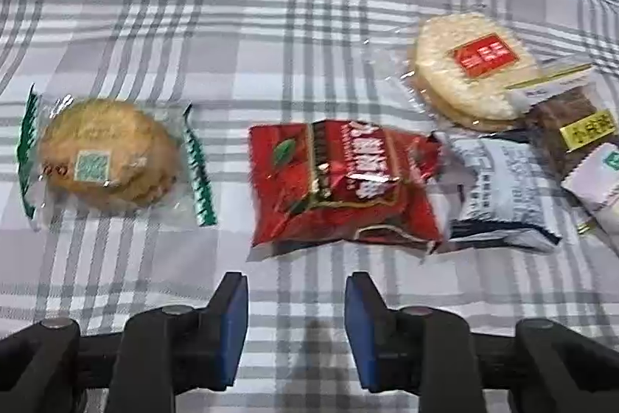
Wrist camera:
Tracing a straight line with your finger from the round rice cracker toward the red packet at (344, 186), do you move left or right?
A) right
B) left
B) left
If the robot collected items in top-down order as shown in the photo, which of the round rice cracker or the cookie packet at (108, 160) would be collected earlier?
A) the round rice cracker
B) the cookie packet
A) the round rice cracker
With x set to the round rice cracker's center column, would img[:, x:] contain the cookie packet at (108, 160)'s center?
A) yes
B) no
B) no
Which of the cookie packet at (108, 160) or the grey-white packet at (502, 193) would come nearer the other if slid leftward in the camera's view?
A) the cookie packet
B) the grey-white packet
B) the grey-white packet
